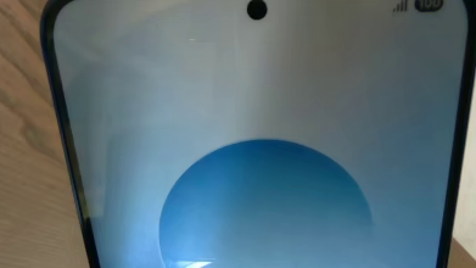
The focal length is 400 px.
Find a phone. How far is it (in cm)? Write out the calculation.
Pixel: (263, 91)
Edges: (72, 182), (458, 178)
Size in the image = sqrt((458 - 72)**2 + (182 - 178)**2) = 386 px
Real size ~ 7.6 cm
Distance from the camera = focal length * real size / size in the image = 400 * 7.6 / 386 = 7.9 cm
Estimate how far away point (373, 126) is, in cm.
7.3
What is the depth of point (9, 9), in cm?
15.4
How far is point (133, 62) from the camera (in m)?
0.07
